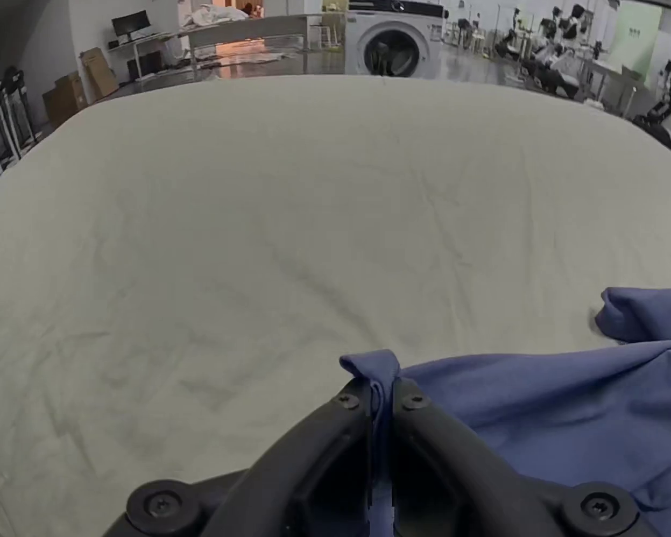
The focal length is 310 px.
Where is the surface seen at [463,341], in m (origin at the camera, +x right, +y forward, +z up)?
(0.082, 0.183, -0.049)

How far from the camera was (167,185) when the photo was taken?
1.057ft

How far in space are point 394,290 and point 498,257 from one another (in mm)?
100

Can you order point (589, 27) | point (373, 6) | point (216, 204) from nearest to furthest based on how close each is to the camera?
point (216, 204), point (373, 6), point (589, 27)

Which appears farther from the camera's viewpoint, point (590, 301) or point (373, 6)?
point (373, 6)

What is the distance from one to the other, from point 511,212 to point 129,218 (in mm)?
405

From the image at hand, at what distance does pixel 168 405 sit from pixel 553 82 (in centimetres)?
522.7

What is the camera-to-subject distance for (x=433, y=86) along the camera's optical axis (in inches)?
24.99

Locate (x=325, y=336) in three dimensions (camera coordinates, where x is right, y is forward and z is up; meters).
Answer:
(-0.007, 0.192, -0.043)

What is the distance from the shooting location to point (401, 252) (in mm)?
241

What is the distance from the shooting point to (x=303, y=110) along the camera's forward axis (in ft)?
1.59

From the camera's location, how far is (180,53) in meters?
4.54

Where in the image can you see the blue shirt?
(649, 412)

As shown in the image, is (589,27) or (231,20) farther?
(589,27)

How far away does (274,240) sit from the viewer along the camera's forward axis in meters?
0.25

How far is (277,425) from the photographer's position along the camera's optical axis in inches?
6.03

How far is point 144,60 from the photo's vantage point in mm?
3938

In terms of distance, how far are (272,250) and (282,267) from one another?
0.02 m
